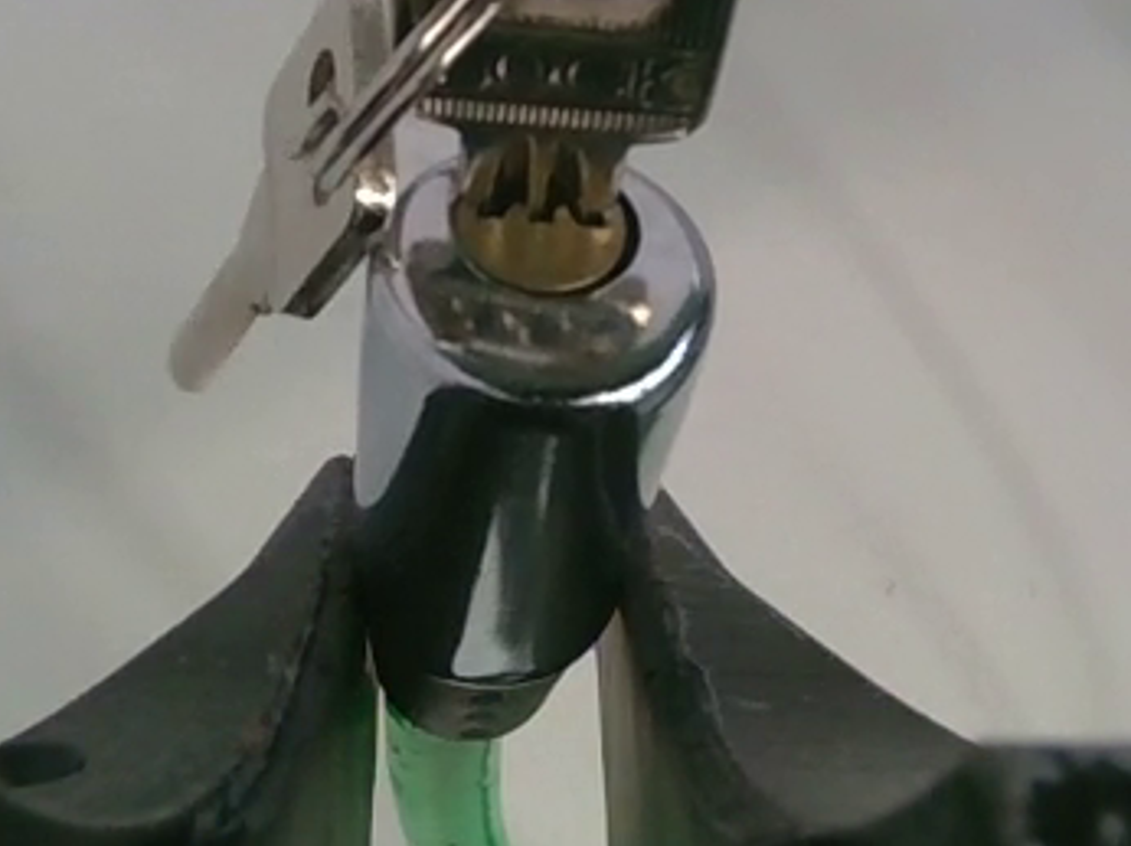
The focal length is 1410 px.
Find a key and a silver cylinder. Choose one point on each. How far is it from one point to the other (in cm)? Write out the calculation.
Key: pixel (354, 86), depth ≈ 8.4 cm
Silver cylinder: pixel (527, 390), depth ≈ 8.6 cm
Gap in the image plane ≈ 2.1 cm
Depth gap = 8.6 - 8.4 = 0.2 cm
Total distance = √(gap in the image plane² + depth gap²) = √(2.1² + 0.2²) = 2.1 cm
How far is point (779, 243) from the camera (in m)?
0.36
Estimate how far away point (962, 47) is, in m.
0.42
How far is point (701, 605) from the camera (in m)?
0.10
